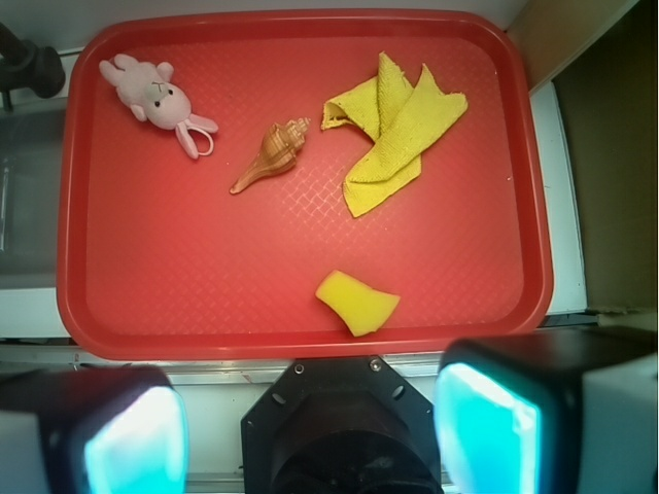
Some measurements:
From this vantage point, how far off is the crumpled yellow cloth, in inches? No need to be exact. Answer in a sentence.
=> As far as I can tell, the crumpled yellow cloth is 10 in from the camera.
From this vantage point, how far off is the pink bunny, in inches? No need to be exact. Answer in a sentence.
=> As far as I can tell, the pink bunny is 10 in from the camera.
From this vantage point, how far off is the brown spiral shell, in inches? No need to be exact. Answer in a sentence.
=> As far as I can tell, the brown spiral shell is 10 in from the camera.
From this vantage point, how far off is the yellow sponge, in inches? No need to be exact. Answer in a sentence.
=> As far as I can tell, the yellow sponge is 10 in from the camera.
Guess the length of the yellow sponge. (Unit: inches) No need to be exact. Answer in a sentence.
=> From one end to the other, the yellow sponge is roughly 2 in.
